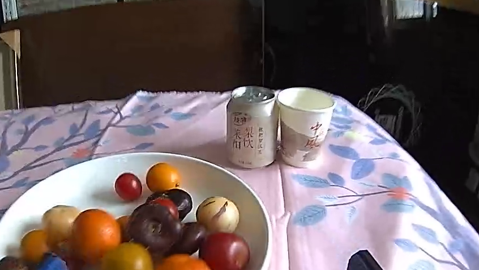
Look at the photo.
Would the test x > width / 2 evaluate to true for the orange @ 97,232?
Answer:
no
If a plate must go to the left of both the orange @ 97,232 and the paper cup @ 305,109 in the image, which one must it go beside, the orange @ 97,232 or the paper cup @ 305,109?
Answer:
the orange
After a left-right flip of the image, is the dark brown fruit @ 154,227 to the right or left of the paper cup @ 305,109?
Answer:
right
